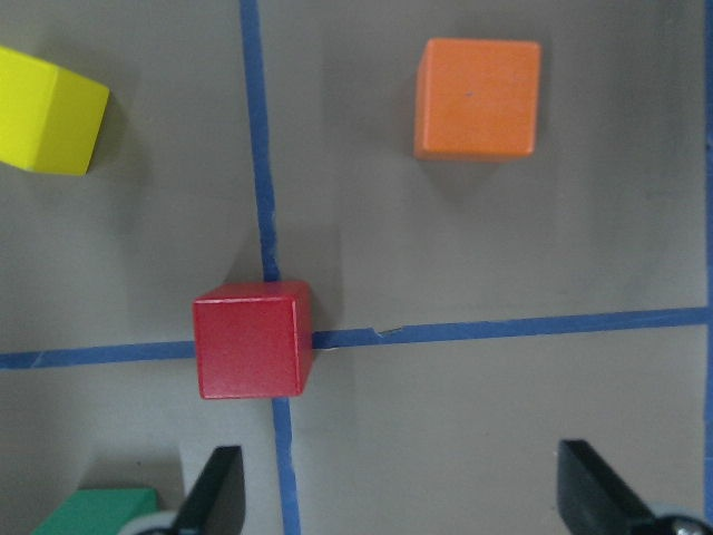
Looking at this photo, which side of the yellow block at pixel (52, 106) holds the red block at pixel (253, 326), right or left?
right
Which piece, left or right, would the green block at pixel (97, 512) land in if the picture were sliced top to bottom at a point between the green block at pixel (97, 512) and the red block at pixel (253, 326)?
left
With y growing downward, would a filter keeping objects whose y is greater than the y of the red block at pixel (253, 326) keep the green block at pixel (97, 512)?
yes
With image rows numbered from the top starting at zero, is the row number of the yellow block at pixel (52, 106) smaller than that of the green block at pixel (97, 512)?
yes
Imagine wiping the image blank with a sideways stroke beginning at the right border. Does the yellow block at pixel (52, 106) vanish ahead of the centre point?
no
